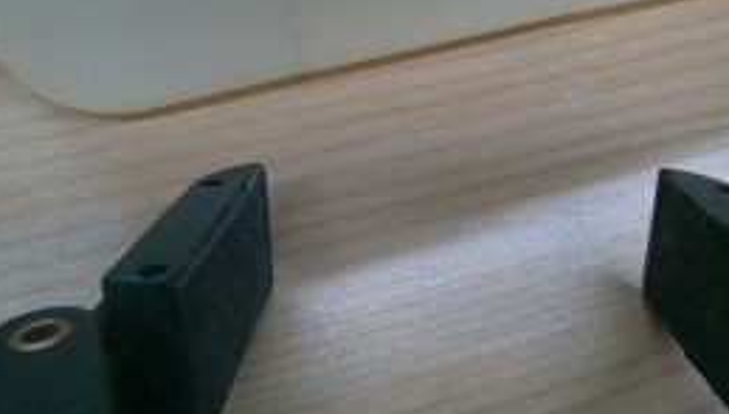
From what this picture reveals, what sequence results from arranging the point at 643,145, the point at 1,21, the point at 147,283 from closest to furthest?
the point at 147,283 < the point at 1,21 < the point at 643,145

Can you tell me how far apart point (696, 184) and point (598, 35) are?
6.0 centimetres

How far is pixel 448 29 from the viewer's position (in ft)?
0.396

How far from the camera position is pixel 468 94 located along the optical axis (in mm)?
125

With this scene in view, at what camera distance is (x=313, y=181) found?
11.7 cm

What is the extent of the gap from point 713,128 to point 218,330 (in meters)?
0.104

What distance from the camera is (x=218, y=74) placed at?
116mm

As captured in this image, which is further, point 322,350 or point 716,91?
point 716,91

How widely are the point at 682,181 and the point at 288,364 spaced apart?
67 mm

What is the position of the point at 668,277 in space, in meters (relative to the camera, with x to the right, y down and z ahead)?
(0.044, 0.010, 0.085)

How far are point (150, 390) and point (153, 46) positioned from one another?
2.42 inches

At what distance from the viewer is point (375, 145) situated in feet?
0.395

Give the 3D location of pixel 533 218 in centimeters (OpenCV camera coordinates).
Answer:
(3.1, 0.2, 11.2)

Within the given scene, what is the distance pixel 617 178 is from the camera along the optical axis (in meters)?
0.115

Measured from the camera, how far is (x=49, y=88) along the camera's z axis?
11.4 cm

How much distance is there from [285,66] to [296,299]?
4.5cm

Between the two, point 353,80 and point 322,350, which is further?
point 353,80

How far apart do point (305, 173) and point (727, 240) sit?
73mm

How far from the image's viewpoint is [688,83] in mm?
124

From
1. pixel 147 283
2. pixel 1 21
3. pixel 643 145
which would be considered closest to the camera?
pixel 147 283

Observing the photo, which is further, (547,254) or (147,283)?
(547,254)

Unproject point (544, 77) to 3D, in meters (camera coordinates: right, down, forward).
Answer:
(0.038, -0.027, 0.126)

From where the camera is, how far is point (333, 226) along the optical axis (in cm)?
11.3
